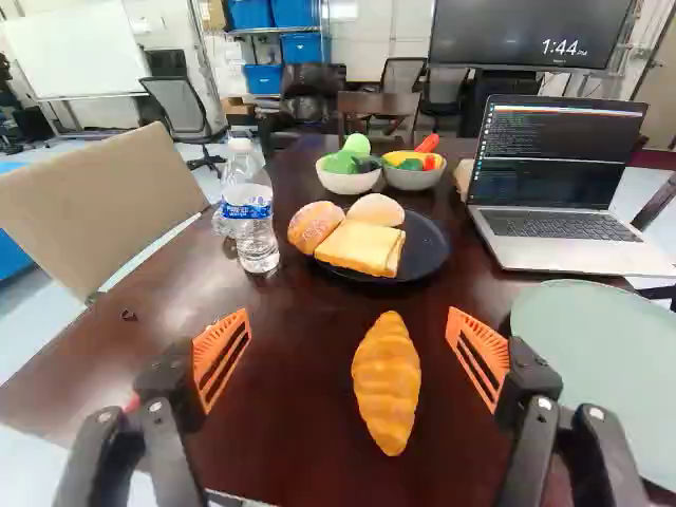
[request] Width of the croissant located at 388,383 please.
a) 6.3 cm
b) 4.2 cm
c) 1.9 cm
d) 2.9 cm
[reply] a
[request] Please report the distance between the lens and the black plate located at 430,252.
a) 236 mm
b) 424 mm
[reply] b
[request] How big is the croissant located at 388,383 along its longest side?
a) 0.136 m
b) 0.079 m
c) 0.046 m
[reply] a
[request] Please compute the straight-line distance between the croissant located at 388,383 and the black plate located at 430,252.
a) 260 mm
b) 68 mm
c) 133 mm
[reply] a
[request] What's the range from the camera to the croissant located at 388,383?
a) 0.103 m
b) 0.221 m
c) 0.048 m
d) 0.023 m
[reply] b
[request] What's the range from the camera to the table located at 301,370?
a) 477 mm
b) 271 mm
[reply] b
